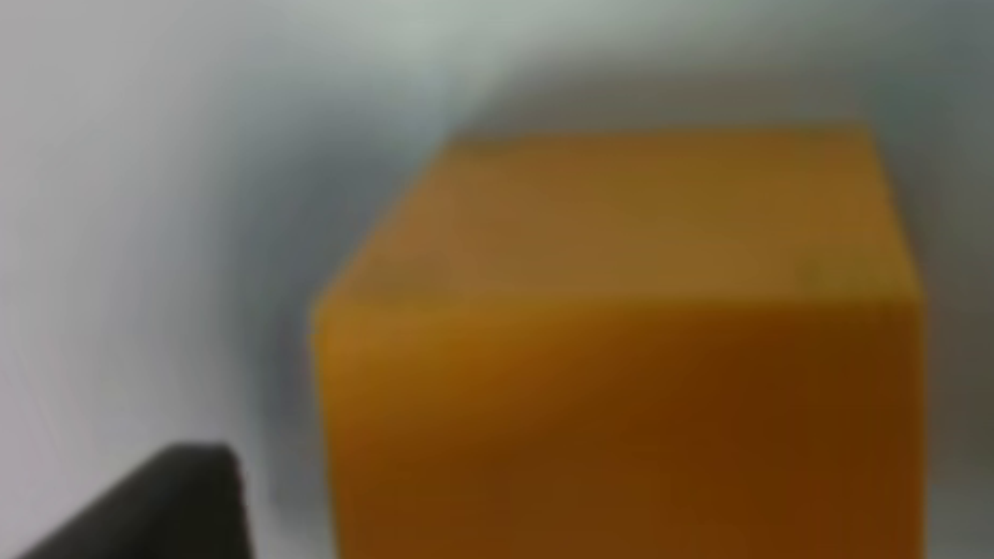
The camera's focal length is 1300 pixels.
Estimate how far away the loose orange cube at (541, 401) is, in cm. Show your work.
True span ≈ 3.9 cm
Endpoints: (320, 401), (924, 401)
Span in pixels = 924 - 320 = 604 px
Distance from the camera = focal length · true span / span in pixels = 1300 · 3.9 / 604 = 8.4 cm
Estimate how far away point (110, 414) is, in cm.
13.2
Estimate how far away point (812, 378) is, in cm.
8.4
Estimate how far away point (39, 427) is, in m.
0.133
